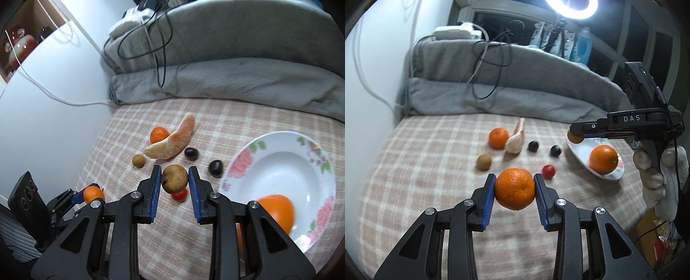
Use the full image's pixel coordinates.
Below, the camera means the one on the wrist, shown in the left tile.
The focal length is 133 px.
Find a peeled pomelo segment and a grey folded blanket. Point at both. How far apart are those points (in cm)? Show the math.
Peeled pomelo segment: pixel (172, 144), depth ≈ 22.3 cm
Grey folded blanket: pixel (226, 79), depth ≈ 21.8 cm
Offset across the image ≈ 15.6 cm
Depth offset = 22.3 - 21.8 = 0.5 cm
Distance = sqrt(offset across the image^2 + depth offset^2) = sqrt(15.6^2 + 0.5^2) = 15.6 cm
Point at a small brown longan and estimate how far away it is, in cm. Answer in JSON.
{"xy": [174, 178], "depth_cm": 11.0}
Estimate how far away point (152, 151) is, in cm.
21.7
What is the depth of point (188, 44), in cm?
23.2
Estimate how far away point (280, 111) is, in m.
0.183
